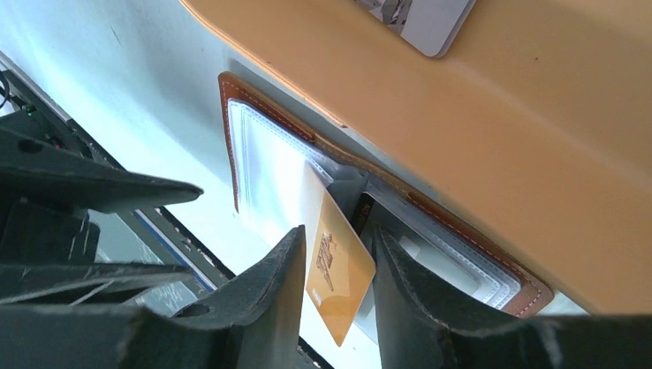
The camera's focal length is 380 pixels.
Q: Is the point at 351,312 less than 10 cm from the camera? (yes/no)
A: no
